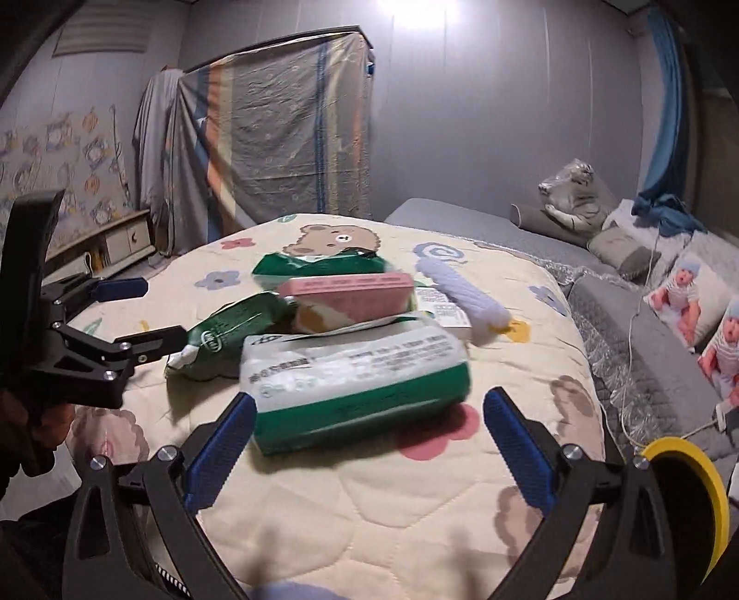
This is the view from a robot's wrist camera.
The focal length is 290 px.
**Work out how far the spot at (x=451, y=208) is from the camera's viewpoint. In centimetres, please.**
182.6 centimetres

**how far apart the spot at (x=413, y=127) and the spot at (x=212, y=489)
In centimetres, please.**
223.6 centimetres

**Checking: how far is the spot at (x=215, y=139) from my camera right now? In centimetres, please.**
152.4 centimetres

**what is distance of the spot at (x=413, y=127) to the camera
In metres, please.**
1.745 metres

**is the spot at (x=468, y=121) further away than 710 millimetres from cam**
Yes

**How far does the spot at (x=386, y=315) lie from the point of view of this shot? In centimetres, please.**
23.2 centimetres

